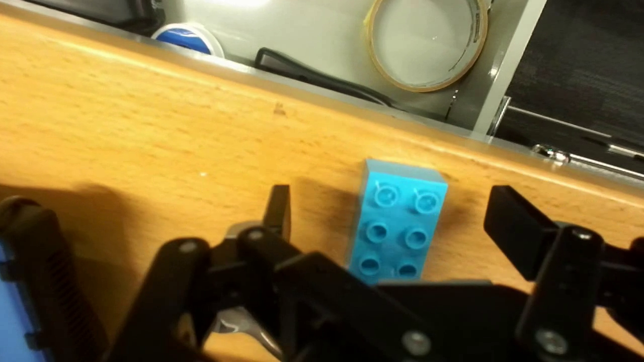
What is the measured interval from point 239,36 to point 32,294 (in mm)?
254

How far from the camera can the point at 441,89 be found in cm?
33.1

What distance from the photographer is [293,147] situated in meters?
0.176

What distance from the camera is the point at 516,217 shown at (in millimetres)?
139

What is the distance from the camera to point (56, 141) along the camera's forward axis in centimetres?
17.7

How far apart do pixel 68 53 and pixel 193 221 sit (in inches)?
3.69

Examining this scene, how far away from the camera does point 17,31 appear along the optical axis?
0.160 metres

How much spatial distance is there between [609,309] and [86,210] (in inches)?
9.00

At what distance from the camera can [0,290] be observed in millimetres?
137

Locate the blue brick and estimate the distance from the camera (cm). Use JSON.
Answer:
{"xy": [398, 227], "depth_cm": 17.0}

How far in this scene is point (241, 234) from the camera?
4.47 inches

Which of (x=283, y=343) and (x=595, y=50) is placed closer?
(x=283, y=343)

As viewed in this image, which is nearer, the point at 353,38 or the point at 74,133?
the point at 74,133

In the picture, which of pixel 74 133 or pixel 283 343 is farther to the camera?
pixel 74 133

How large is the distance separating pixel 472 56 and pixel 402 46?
5.8 cm

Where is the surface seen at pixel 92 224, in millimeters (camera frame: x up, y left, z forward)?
(-22, 123, 195)

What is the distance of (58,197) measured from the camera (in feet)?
0.622

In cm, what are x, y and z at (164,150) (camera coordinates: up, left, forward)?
(1.6, 7.7, 17.8)
